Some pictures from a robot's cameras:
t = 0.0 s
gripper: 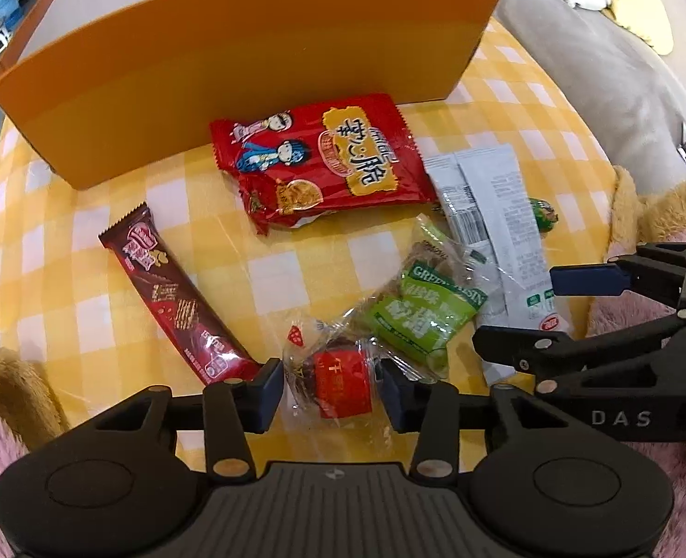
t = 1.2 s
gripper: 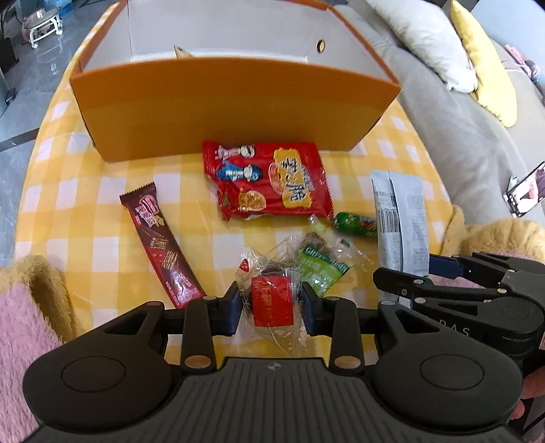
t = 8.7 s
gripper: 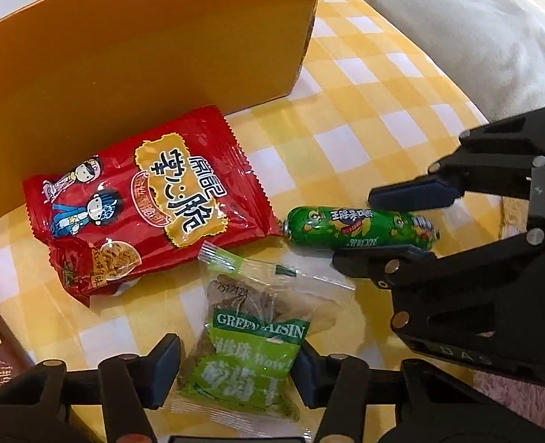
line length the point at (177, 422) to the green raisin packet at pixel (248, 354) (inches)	2.3
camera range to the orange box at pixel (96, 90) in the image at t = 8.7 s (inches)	5.5
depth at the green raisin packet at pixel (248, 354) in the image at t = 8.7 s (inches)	4.8
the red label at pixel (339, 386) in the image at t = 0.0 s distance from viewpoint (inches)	5.0
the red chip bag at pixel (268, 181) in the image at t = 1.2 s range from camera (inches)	8.9
